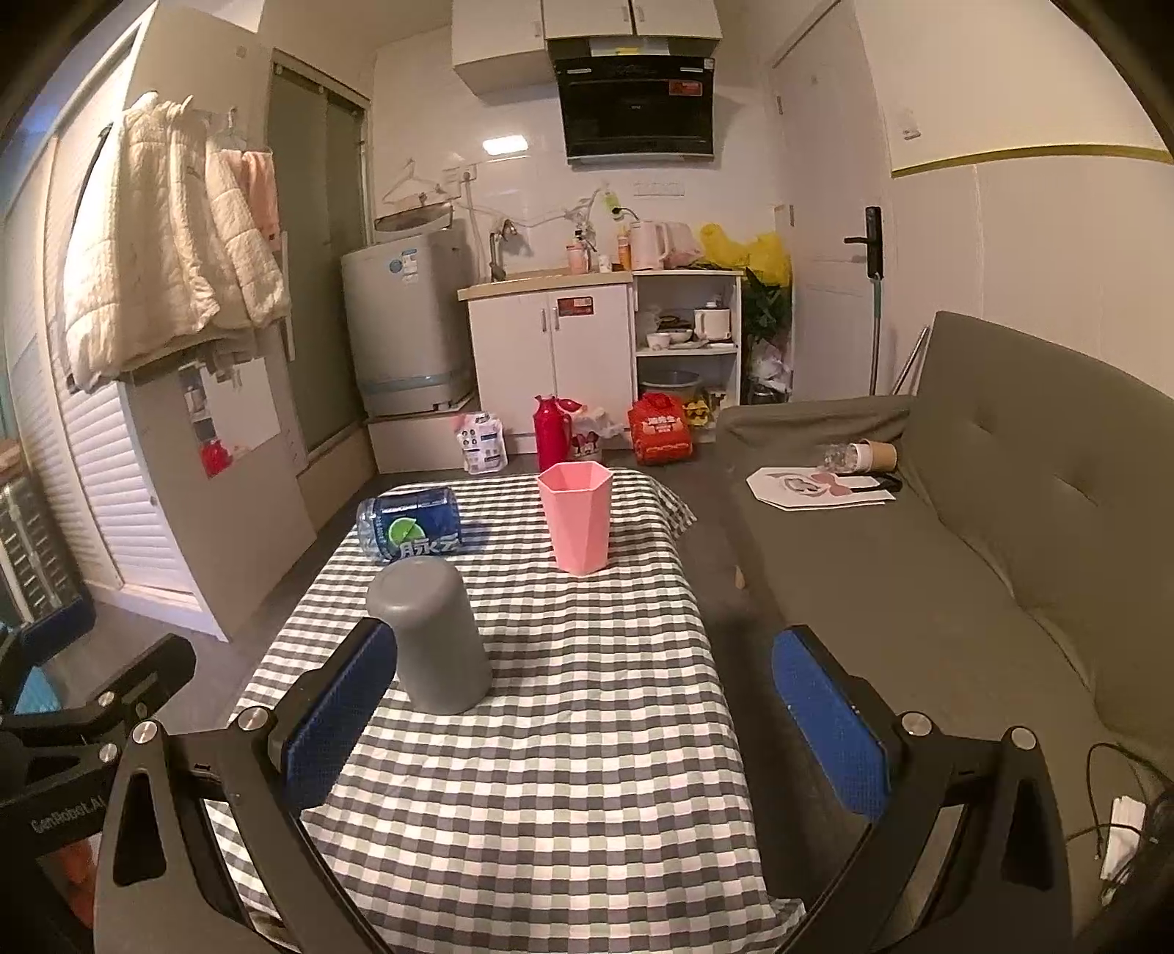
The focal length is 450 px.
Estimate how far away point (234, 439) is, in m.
1.088
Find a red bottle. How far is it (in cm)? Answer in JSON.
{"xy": [552, 422], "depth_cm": 162.8}
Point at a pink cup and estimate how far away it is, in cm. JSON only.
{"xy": [585, 541], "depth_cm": 41.1}
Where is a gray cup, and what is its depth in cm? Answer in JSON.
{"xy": [442, 664], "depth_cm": 26.8}
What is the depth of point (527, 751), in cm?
25.9
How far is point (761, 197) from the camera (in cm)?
182.2
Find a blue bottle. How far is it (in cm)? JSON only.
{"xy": [401, 525], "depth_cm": 44.2}
